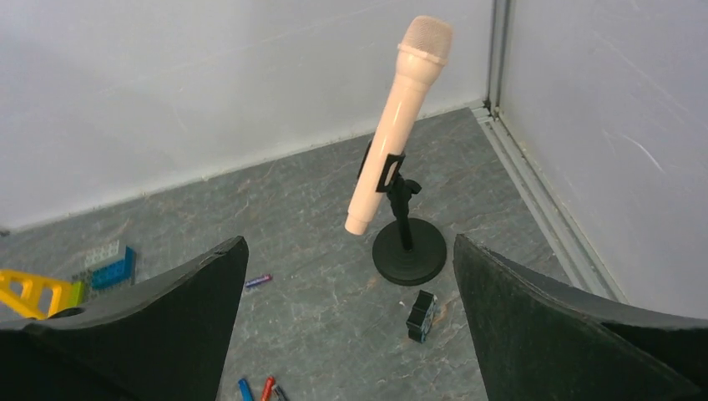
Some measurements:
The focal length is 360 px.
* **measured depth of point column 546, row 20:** 0.507 meters
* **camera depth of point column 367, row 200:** 0.393 meters
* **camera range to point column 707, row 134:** 0.313 meters
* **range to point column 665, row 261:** 0.396 meters
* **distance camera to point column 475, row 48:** 0.682 meters
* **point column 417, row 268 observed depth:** 0.536 meters
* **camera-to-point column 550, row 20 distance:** 0.498 meters
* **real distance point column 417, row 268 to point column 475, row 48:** 0.440 meters
